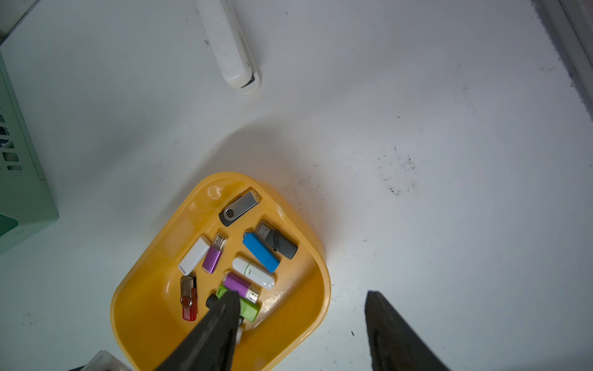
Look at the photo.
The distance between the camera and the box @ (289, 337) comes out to 20.0 cm.
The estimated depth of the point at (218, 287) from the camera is 27.2 cm.
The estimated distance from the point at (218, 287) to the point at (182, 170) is 15.1 cm.
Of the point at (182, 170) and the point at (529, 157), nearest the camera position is the point at (529, 157).
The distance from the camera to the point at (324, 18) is 22.3 cm.
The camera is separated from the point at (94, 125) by 30.4 cm.
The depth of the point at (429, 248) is 21.6 cm.
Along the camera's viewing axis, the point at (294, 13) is 22.9 cm out.
